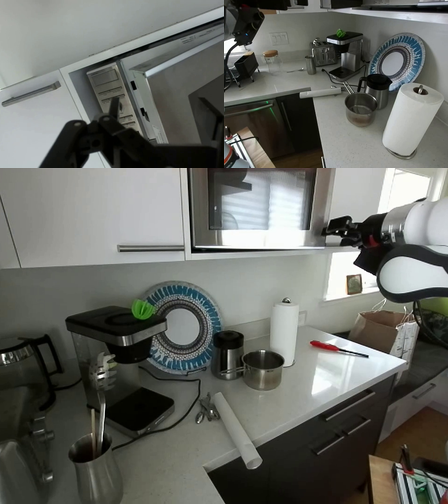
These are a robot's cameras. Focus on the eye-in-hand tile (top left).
| range the point at column 50, row 152 to the bar handle at column 31, row 93 | 41.5 cm |
| the point at column 213, row 121 ↔ the point at column 77, row 79 distance | 38.9 cm |
| d(the point at column 186, row 10, the point at column 112, row 64) | 44.5 cm |
| farther object (the bar handle at column 31, row 93 | the point at column 11, row 156) | the point at column 11, row 156 |
| farther item, the point at column 77, row 79 vs the point at column 213, row 121 | the point at column 77, row 79 |
| range to the point at column 81, row 126 | 11.0 cm |
| the point at column 186, row 10 to the point at column 50, row 152 depth separation | 56.8 cm |
